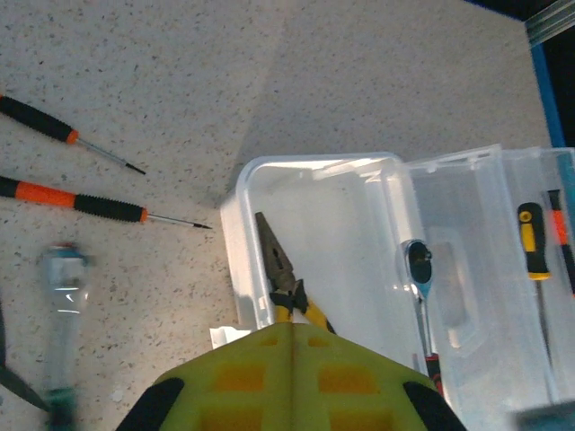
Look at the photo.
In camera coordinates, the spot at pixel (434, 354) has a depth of 9.9 inches.
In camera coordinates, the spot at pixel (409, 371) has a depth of 2.6 inches.
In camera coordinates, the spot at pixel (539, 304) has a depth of 10.9 inches.
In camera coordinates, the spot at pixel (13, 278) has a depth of 8.6 inches.
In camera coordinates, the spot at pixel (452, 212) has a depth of 14.8 inches.
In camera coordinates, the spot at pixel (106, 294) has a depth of 9.5 inches.
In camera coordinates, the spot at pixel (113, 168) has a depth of 10.0 inches.
